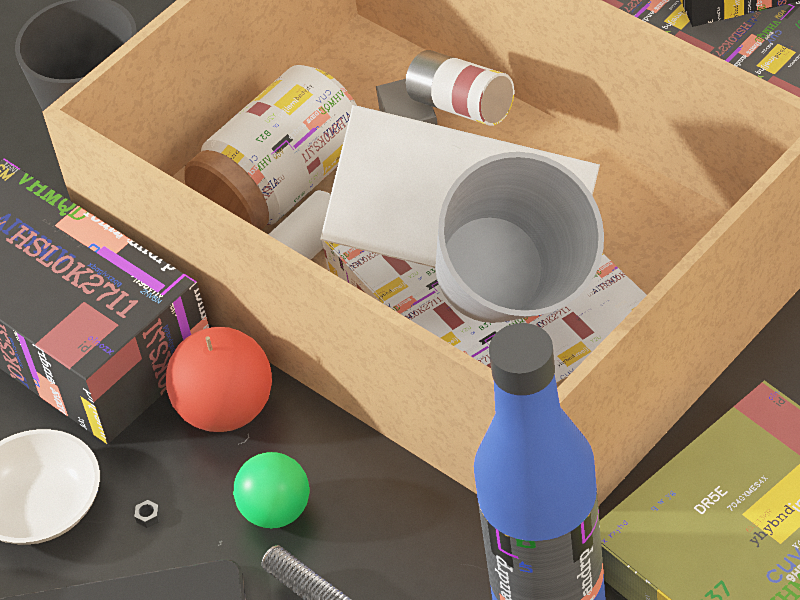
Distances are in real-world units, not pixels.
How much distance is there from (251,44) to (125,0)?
0.507 ft

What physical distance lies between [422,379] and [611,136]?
0.27m

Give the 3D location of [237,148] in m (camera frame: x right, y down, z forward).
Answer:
(-0.098, -0.091, 1.448)

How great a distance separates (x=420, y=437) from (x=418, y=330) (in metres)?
0.10

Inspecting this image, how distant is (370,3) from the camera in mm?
1587

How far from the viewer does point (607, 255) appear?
56.99 inches

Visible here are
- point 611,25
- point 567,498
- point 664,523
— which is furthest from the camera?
point 611,25

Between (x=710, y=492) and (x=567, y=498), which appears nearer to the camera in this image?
(x=567, y=498)

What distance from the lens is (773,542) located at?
1267 mm

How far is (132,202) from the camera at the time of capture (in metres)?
1.41

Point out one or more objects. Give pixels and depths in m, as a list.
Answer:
- cup [517,238]: 1.335 m
- bowl [44,485]: 1.382 m

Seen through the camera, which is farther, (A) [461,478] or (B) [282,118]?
(B) [282,118]

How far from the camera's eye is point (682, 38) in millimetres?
1525

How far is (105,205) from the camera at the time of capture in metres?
1.44

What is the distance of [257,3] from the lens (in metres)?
1.51

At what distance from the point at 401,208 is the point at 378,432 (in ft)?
0.44

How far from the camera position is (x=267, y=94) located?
1479 millimetres

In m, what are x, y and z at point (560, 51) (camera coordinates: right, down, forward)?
(0.099, -0.153, 1.472)
